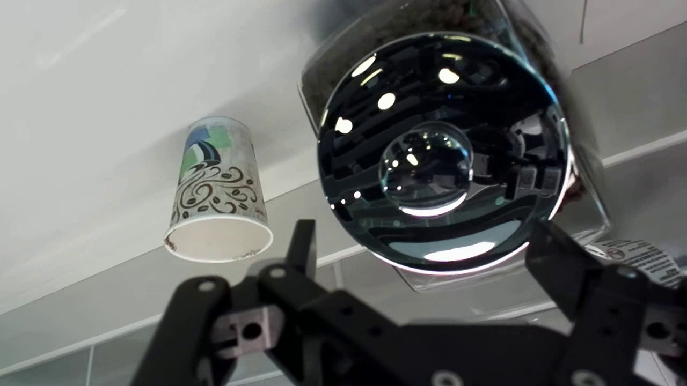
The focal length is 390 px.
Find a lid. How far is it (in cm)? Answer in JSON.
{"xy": [444, 158], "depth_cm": 19.1}
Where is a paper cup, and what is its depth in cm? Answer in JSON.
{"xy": [218, 232], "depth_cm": 35.6}
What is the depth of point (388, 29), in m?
0.227
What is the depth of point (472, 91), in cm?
18.7
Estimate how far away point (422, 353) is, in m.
0.075
